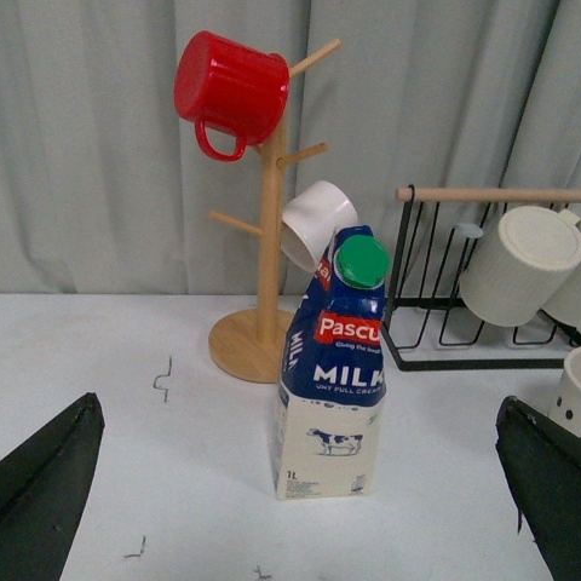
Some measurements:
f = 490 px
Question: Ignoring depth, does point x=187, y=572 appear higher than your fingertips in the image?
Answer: No.

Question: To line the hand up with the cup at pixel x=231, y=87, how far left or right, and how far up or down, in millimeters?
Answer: 19 mm left and 26 mm up.

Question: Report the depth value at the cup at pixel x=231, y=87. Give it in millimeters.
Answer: 355 mm.

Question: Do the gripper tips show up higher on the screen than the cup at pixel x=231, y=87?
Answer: No.

